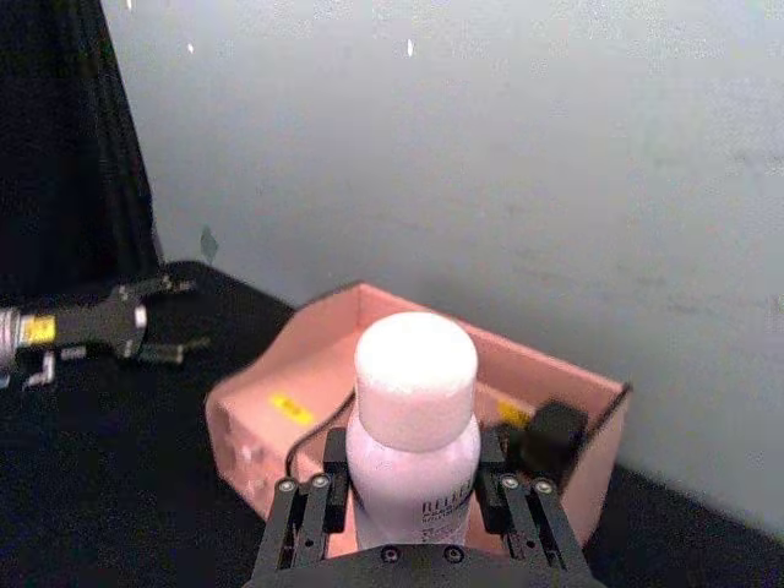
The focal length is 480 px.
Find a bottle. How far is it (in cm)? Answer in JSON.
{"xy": [412, 435], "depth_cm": 12.3}
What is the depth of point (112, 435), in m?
0.49
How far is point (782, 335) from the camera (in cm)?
34.8
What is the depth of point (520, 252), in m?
0.47
